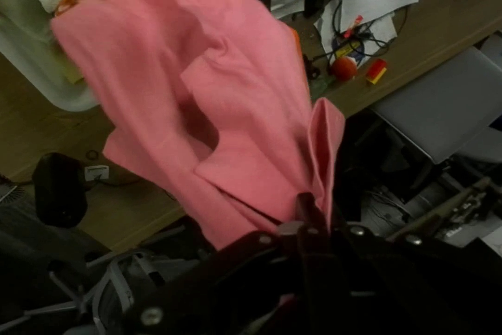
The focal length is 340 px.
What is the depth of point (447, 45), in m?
1.308
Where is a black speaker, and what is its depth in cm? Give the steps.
Location: (59, 190)
Endpoints: (55, 153), (64, 228)
Apparent span = √((64 - 55)² + (228 - 153)²) = 76 px
True span ≈ 19.9 cm
Depth = focal length × true span / apparent span = 340 × 19.9 / 76 = 89.0 cm
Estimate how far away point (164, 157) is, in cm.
18.0
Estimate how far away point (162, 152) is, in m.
0.180
